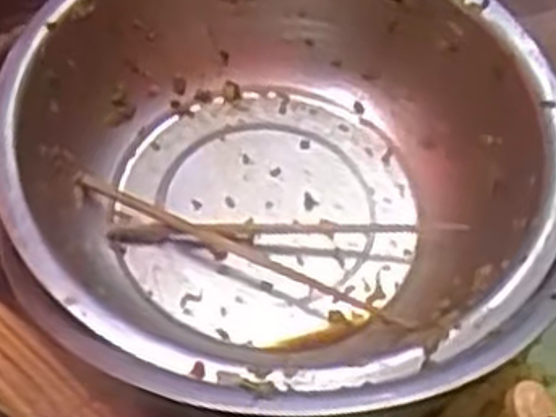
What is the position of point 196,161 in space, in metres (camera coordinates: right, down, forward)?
(-0.058, -0.034, 0.765)

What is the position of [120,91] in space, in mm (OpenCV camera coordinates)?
(-114, -85, 772)

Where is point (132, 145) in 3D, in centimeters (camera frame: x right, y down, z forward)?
(-10.5, -4.5, 76.3)

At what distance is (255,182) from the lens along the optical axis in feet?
2.503

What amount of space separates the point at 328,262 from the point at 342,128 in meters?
0.107

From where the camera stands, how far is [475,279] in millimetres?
675

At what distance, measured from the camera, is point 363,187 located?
2.499ft

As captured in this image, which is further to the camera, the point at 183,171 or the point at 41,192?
the point at 183,171

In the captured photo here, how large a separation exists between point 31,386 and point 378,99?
31.8 centimetres

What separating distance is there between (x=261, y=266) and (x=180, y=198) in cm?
7.9

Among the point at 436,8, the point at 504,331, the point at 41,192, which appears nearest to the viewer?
the point at 504,331

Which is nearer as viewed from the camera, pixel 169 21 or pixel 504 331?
pixel 504 331

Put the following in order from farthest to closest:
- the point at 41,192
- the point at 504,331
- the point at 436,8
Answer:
the point at 436,8 > the point at 41,192 > the point at 504,331

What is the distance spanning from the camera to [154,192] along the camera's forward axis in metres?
0.747

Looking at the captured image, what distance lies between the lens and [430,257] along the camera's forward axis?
2.400 ft

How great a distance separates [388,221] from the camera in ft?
2.426

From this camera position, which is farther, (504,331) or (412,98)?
(412,98)

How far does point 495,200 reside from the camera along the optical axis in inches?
27.40

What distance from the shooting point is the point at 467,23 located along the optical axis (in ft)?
2.382

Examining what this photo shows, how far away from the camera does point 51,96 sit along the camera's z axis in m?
0.701

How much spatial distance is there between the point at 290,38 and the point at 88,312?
0.303 meters

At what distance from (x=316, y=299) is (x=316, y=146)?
12.6 cm

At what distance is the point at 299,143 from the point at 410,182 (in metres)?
0.083
